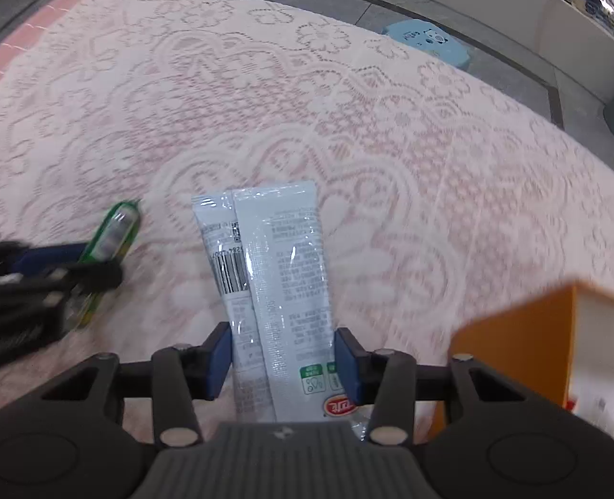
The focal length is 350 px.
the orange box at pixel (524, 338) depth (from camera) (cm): 14.7
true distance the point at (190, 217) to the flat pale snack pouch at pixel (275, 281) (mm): 110
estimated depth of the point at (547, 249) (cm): 24.2
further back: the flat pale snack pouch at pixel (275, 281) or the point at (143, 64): point at (143, 64)
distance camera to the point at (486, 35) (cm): 106.9
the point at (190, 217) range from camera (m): 0.224
